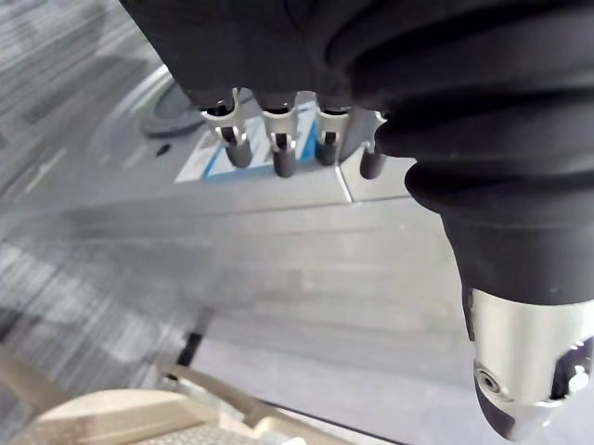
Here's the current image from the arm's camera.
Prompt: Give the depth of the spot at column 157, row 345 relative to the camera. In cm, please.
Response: Somewhere near 83 cm.

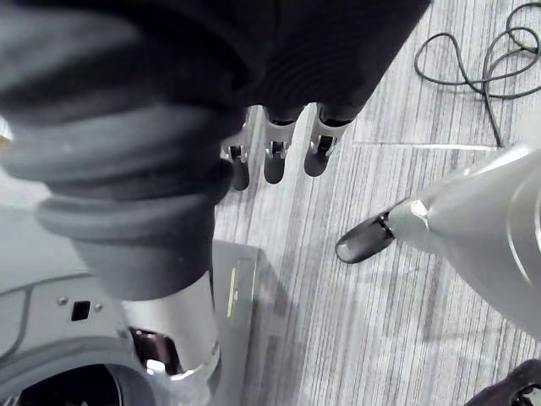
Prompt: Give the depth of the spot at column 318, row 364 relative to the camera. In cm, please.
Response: Somewhere near 56 cm.

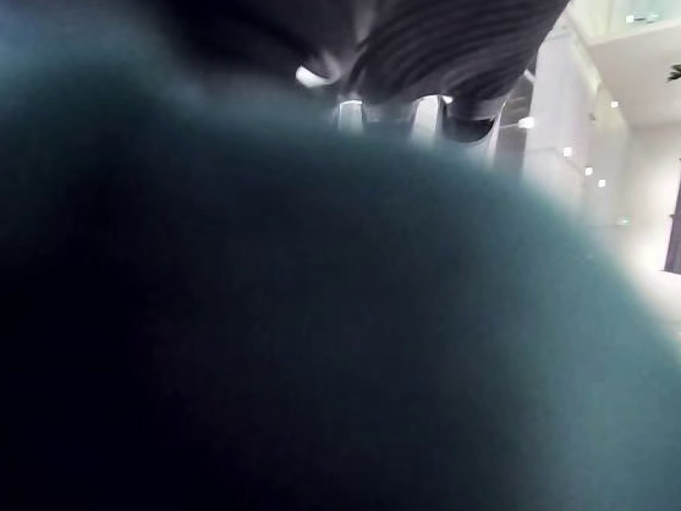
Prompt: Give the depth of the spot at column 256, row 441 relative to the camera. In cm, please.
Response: Somewhere near 5 cm.

